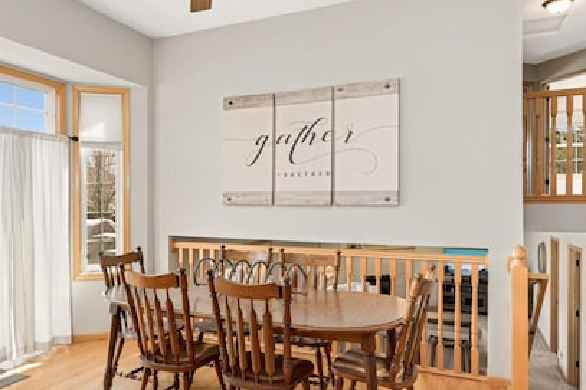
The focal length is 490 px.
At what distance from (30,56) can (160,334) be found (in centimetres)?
249

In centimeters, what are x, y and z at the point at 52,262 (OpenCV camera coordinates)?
(-216, 61, 419)

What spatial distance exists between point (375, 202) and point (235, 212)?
1.31 meters

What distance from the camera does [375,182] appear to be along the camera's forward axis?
4.06 m

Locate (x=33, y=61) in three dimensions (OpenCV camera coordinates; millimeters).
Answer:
(-2105, -1089, 3766)

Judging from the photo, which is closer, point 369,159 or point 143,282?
point 143,282

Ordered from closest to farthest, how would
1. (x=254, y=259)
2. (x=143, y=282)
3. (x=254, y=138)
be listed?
(x=143, y=282)
(x=254, y=259)
(x=254, y=138)

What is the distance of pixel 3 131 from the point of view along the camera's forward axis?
12.2 ft

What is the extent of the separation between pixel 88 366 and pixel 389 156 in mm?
2966

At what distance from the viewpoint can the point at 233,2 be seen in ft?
13.2

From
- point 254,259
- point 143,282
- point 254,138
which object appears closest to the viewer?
point 143,282

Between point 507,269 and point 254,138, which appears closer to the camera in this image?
point 507,269

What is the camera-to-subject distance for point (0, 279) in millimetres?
3723

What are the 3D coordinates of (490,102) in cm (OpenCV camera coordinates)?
(144, -68, 378)

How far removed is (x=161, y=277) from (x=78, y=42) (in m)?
2.44

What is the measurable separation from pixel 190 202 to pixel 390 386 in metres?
2.81

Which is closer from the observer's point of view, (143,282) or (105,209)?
(143,282)

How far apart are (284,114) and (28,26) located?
215cm

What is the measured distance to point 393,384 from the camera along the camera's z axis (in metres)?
2.54

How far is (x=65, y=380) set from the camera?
3.48 m

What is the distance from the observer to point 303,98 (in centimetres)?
428

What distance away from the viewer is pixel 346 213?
164 inches

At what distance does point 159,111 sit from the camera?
485cm
